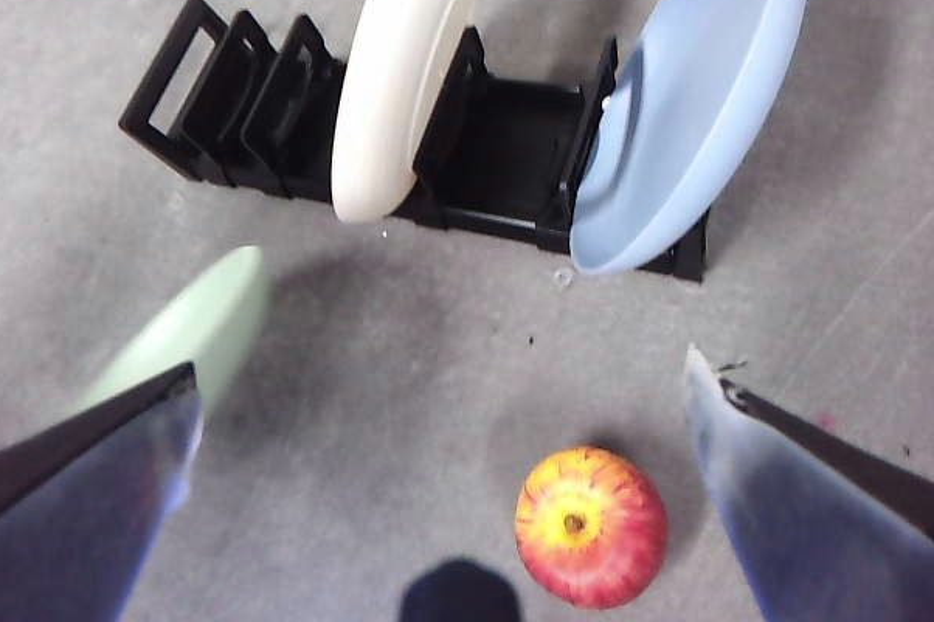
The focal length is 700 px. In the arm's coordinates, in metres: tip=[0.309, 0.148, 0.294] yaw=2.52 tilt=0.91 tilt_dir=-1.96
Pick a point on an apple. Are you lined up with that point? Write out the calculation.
Apple: at (590, 540)
Where the gripper would land if lowered straight down: (594, 545)
Error right in the picture ≈ 0.029 m
Error up in the picture ≈ -0.034 m
Picture right, in the arm's axes = (cos(yaw), sin(yaw)) = (cos(2.52), sin(2.52)) = (-0.813, 0.582)
Picture up, in the arm's axes = (-sin(yaw), cos(yaw)) = (-0.582, -0.813)
Move = error right × picture right + error up × picture up = 0.029 × (-0.813, 0.582) + (-0.034) × (-0.582, -0.813) = (-0.004, 0.045) m
Target = tip + move = (0.309, 0.148) + (-0.004, 0.045) = (0.305, 0.193) m
Length of the move = √((-0.004)² + 0.045²) = 0.045 m
Lined up (within 0.02 m)? 0.045 ≥ 0.02, so no
